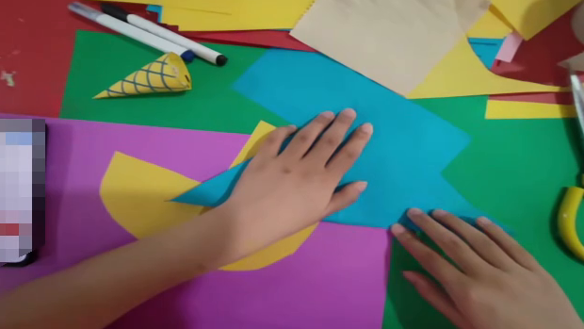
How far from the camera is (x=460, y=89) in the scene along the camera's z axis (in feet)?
0.841

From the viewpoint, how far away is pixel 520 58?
0.254m

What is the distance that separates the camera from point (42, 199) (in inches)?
10.93

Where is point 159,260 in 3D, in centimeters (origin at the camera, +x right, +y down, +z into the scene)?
(-8.6, 8.2, 19.6)

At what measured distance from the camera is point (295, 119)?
26.0cm

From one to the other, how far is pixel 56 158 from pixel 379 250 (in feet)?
1.001

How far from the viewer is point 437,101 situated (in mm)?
257

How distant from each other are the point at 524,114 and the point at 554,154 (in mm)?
56

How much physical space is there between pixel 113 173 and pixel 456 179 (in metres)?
0.303

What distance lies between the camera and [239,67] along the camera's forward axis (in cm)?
26.5

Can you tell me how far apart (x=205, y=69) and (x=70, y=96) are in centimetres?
12.8

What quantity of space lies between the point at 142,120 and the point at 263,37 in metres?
0.147

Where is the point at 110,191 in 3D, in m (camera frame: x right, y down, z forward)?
(-0.159, 0.031, 0.263)

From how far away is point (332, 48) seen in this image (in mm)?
252

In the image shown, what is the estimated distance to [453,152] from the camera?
258mm

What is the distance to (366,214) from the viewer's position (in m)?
0.258

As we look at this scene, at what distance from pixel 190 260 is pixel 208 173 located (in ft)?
0.319

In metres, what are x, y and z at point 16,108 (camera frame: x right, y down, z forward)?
(-0.249, -0.067, 0.271)
